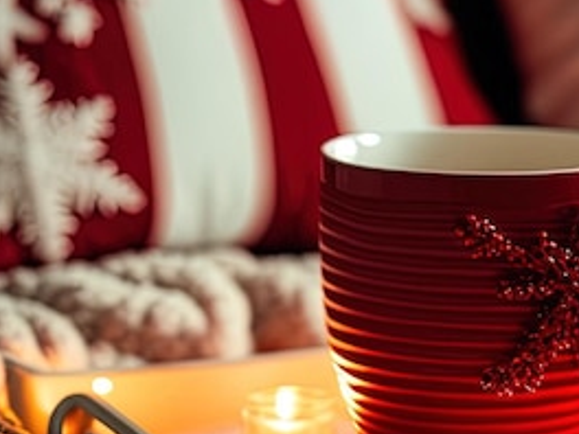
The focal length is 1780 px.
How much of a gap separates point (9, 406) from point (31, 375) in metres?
0.03

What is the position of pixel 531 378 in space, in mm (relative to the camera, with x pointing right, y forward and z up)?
(100, 733, -67)

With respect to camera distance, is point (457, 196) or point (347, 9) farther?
point (347, 9)

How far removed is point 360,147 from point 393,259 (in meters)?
0.10

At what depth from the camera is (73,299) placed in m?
1.00

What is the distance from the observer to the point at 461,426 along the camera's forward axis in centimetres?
75

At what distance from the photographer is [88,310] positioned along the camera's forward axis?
0.99m

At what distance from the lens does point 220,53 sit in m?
1.20

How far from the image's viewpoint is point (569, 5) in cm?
131

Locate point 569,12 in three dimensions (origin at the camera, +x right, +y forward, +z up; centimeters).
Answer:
(21, 131, 15)

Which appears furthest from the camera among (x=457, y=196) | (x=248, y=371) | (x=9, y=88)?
(x=9, y=88)

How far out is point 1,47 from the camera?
1161 mm

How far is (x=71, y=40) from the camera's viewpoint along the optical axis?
117 centimetres

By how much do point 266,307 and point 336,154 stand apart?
26 cm

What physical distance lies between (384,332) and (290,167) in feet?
1.52

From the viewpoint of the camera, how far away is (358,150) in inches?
32.5

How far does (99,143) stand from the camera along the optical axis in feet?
3.83

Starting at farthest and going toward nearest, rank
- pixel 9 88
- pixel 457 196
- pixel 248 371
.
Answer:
pixel 9 88
pixel 248 371
pixel 457 196

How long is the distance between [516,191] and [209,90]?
0.50 meters

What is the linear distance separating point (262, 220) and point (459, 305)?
1.61 feet

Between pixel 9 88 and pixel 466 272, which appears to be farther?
pixel 9 88

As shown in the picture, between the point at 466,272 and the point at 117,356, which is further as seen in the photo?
the point at 117,356

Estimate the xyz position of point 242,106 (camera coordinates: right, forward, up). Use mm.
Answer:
(-32, 1199, 75)
